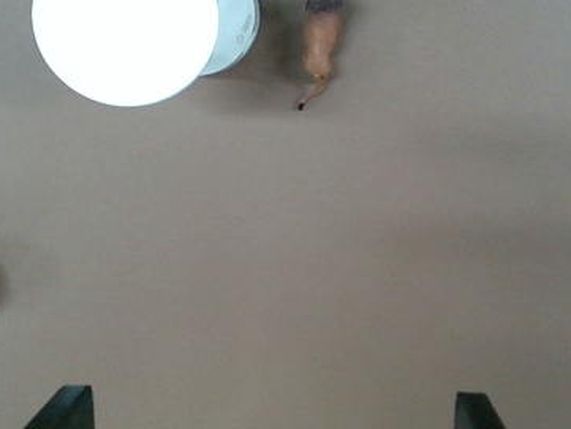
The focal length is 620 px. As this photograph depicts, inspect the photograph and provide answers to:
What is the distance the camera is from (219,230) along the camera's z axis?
0.660 metres

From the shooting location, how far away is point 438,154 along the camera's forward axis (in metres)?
0.621

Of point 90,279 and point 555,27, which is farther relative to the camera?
point 90,279

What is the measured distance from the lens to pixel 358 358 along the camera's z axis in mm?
685

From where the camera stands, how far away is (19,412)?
2.419 feet

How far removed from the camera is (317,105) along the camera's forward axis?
0.618 meters

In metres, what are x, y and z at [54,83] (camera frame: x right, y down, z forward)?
(-0.235, -0.134, 0.632)

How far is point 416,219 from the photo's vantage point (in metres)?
0.640

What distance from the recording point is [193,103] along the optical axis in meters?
0.627

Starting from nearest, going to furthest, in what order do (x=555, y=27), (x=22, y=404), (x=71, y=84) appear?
(x=71, y=84) → (x=555, y=27) → (x=22, y=404)

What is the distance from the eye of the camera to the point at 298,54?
60.7 centimetres

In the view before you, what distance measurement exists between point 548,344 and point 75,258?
1.729 feet

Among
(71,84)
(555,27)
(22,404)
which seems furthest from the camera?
(22,404)

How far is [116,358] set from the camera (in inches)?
27.92

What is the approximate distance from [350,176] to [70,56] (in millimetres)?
323

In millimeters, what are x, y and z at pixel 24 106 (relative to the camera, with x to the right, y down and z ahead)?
(-269, -111, 640)

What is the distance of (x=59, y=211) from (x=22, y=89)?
0.132 m

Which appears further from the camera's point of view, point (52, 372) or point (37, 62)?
point (52, 372)

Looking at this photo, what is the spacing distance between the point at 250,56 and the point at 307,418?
0.409 metres

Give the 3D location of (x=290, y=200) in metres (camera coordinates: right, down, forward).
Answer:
(0.006, -0.015, 0.645)

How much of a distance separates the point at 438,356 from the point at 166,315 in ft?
1.001

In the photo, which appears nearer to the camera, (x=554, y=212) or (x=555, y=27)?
(x=555, y=27)

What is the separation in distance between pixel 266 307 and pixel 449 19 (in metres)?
0.356
